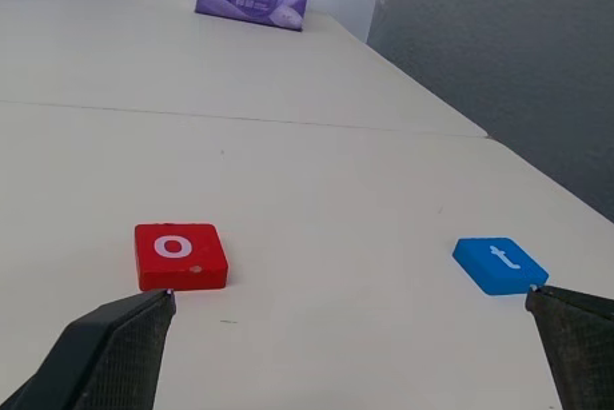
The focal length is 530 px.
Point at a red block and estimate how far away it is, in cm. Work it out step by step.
Position in the image: (179, 257)
Edge pixels: (136, 257), (224, 257)
Size in pixels = 224 - 136 = 88 px
True size ~ 3.4 cm
Depth = focal length * true size / size in pixels = 530 * 3.4 / 88 = 20.5 cm
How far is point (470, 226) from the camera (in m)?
0.302
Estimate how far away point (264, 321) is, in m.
0.197
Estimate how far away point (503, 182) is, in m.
0.370
